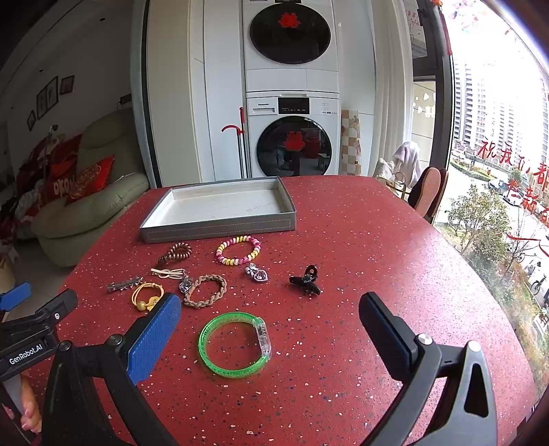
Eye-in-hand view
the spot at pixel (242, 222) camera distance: 13.7 inches.
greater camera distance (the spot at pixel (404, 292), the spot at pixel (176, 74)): The spot at pixel (176, 74).
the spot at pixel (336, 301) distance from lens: 9.4 inches.
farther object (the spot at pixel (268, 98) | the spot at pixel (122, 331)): The spot at pixel (268, 98).
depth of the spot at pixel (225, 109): 46.1 inches.
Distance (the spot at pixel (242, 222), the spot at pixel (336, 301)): 7.6 inches.
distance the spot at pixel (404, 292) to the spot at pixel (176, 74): 49.1 inches.
